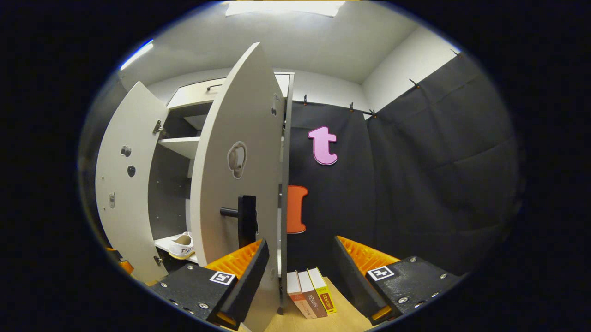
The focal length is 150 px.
In this photo, of the spot at (x=378, y=245) and the spot at (x=373, y=154), the more distant one is the spot at (x=373, y=154).
In this photo, of the spot at (x=205, y=104) and the spot at (x=341, y=216), the more distant one is the spot at (x=341, y=216).
In this photo, of the spot at (x=362, y=89) and the spot at (x=202, y=113), the more distant one is the spot at (x=362, y=89).
The spot at (x=205, y=104) and the spot at (x=378, y=245) sit about 116.9 centimetres from each other.
Measured point to point, the spot at (x=397, y=160) and the spot at (x=373, y=154) are 21.1 centimetres apart.
The depth of the spot at (x=397, y=160) is 69.4 centimetres.
The distance from the spot at (x=341, y=216) to the spot at (x=362, y=89) is 187.7 centimetres.
